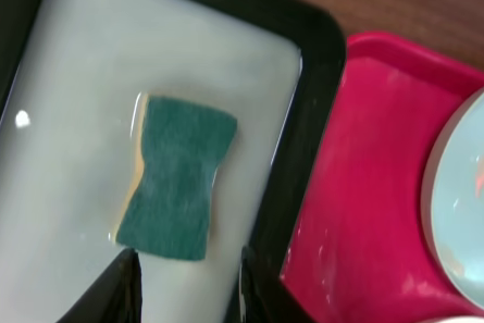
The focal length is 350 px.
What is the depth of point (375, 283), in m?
0.252
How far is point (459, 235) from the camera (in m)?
0.259
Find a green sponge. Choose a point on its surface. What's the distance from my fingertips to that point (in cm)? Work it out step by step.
Where the fingertips would meet: at (187, 267), depth: about 9.5 cm
Green sponge: at (186, 135), depth: about 20.0 cm
Ahead = object depth - fingertip depth = 20.0 - 9.5 = 10.5 cm
Right of the fingertips: about -0.2 cm
Down from the fingertips: about -3.8 cm
Distance = sqrt(ahead^2 + right^2 + down^2) = sqrt(10.5^2 + (-0.2)^2 + (-3.8)^2) = 11.2 cm
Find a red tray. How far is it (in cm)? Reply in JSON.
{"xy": [365, 281], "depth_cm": 25.1}
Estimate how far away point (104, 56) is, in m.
0.219
